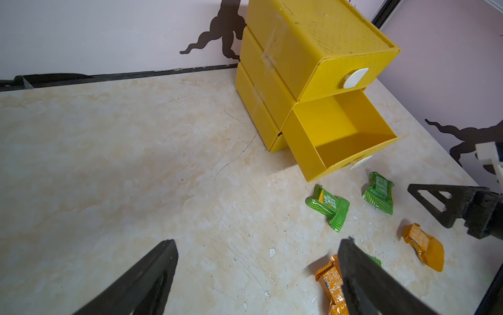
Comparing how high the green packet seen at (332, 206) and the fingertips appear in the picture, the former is higher.
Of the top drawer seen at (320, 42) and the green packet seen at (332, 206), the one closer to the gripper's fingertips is the top drawer.
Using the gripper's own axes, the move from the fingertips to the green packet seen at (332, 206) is 15.9 cm right, 16.4 cm down and 20.5 cm forward.
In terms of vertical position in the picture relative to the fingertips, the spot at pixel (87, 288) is further down.
